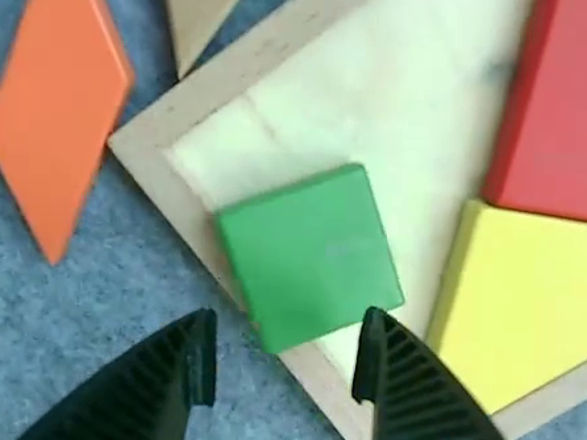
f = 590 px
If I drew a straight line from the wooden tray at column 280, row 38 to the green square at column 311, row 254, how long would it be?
1.8 inches.
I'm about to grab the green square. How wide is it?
1.3 inches.
